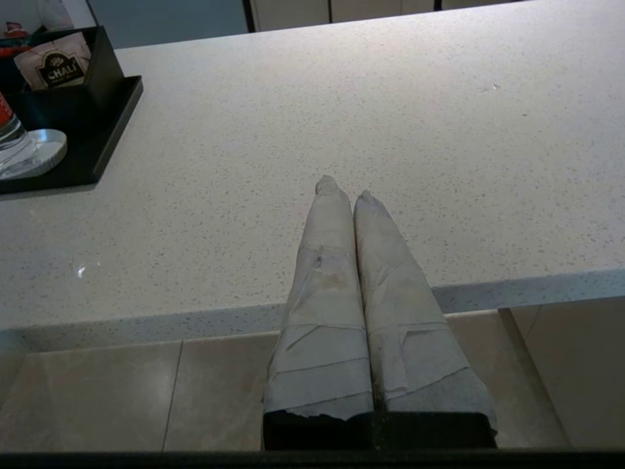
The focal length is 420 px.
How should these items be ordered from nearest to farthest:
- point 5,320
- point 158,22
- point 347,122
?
1. point 5,320
2. point 347,122
3. point 158,22

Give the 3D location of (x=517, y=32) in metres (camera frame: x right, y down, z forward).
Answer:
(0.286, -0.281, 0.581)

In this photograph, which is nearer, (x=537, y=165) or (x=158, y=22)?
(x=537, y=165)

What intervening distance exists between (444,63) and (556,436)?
0.960m

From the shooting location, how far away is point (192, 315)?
1.019ft

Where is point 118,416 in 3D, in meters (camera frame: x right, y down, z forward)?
(-0.550, 0.518, 1.185)

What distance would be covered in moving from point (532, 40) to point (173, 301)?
562mm

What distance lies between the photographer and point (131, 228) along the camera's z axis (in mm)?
380

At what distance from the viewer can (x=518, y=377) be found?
112.5cm

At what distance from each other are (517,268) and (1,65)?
637mm

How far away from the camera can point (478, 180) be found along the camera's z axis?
371mm

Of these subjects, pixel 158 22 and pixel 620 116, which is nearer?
pixel 620 116

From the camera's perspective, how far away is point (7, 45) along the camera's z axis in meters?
0.531

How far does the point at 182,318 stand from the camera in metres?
0.312

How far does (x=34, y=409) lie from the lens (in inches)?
47.97

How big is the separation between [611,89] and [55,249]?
0.582 metres

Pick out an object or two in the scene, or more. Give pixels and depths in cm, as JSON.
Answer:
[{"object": "tray", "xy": [92, 163], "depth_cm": 45.0}]

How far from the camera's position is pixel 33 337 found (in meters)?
0.322
